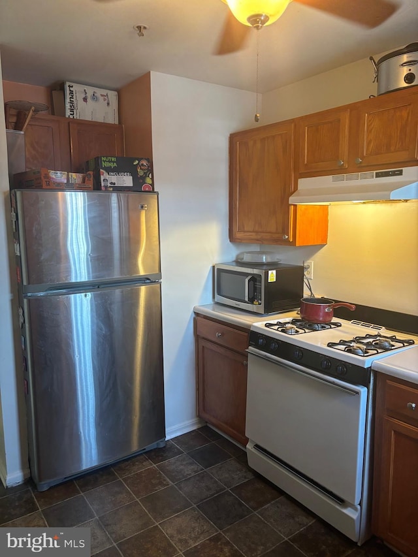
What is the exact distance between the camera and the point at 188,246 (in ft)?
9.45

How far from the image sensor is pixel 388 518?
1.84 m

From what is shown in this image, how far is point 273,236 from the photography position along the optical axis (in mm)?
2689

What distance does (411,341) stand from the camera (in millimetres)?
2086

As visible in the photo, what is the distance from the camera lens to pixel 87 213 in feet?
7.58

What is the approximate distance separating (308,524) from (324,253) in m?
1.58

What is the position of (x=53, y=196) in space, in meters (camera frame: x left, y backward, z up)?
(0.83, -2.19, 0.43)

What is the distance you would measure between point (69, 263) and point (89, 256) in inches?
4.7

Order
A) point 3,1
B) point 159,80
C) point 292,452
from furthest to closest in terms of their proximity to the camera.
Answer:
point 159,80, point 292,452, point 3,1

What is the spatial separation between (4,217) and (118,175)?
68cm

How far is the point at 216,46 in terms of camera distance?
87.0 inches

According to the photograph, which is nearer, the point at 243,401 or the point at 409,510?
the point at 409,510

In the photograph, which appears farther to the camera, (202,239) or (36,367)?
(202,239)

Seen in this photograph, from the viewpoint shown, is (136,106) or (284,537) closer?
(284,537)

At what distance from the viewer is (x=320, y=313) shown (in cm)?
237

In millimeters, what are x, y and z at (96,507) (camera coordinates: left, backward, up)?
(609, -2229, -1236)

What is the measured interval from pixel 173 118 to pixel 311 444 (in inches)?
83.7

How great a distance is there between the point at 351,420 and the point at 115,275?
1.49 meters

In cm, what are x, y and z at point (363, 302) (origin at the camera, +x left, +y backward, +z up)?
(-95, -254, -15)

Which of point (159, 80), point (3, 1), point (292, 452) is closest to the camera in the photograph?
point (3, 1)

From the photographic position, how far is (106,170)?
2467 mm

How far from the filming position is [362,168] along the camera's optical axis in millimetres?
2145

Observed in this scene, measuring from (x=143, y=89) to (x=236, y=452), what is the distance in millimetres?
2460
